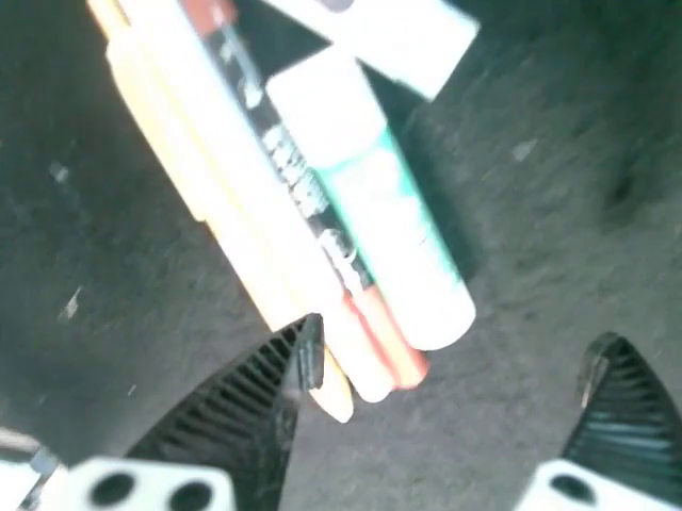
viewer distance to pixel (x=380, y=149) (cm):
12.1
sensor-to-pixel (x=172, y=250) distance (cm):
16.7
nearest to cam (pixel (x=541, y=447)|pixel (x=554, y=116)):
pixel (x=554, y=116)
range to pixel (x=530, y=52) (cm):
11.7
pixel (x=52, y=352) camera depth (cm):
19.7
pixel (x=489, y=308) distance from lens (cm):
15.5
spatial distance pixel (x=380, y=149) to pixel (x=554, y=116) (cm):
4.6
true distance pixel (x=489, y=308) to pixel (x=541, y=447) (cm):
6.9
